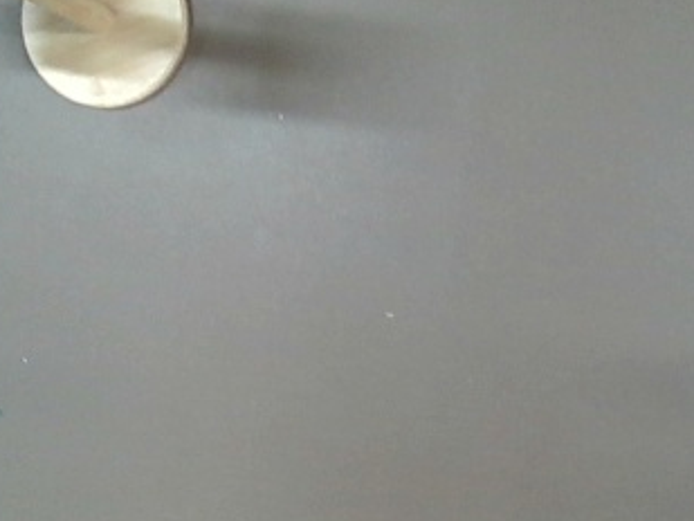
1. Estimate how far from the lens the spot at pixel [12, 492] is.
27.6 in
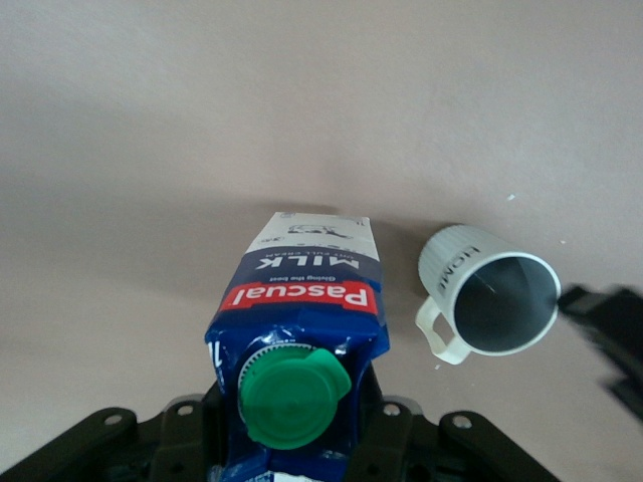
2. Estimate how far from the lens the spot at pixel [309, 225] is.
8.9 in
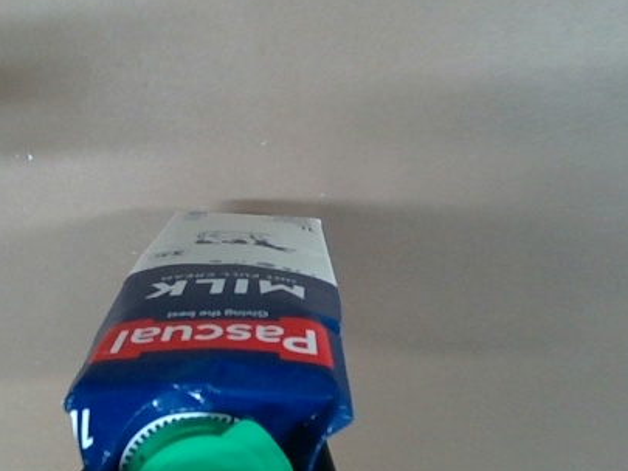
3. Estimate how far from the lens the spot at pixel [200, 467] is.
4.8 in
